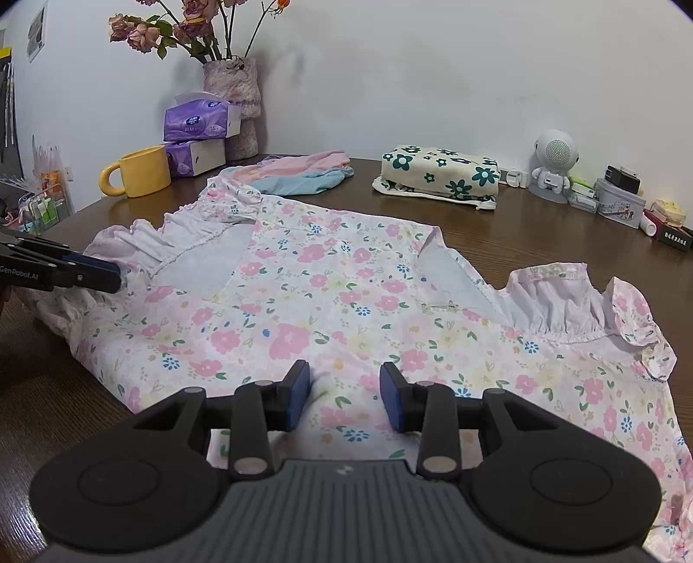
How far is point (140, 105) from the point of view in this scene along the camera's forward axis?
767 mm

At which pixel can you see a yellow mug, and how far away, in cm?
(143, 171), 46.0 cm

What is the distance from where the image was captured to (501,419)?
7.0 centimetres

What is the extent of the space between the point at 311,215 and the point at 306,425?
234mm

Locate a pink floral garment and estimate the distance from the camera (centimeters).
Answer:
(303, 282), 24.9 centimeters

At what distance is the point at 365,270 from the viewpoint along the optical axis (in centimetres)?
26.4

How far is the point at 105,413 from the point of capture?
141 mm

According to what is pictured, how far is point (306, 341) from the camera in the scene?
0.183 metres

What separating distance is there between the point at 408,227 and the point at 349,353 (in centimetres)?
17.0

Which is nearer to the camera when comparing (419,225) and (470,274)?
(470,274)

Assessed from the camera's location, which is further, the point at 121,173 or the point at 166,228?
the point at 121,173

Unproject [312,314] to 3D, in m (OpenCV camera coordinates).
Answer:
(-0.023, 0.014, 0.217)

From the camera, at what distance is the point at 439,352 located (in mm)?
189

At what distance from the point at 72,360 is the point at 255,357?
0.150 metres

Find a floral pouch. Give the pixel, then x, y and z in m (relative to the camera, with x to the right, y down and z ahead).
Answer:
[438, 173], at (0.123, -0.160, 0.402)

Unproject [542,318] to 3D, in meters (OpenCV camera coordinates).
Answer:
(0.138, 0.018, 0.198)

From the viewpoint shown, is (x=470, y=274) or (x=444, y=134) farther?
(x=444, y=134)

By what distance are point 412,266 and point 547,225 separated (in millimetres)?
260

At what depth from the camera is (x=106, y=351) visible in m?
0.163

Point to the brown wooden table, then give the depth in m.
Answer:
(542, 234), 0.350 m

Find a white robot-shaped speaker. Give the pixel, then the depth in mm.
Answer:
(552, 165), 463 mm

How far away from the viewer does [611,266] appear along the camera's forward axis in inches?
11.58
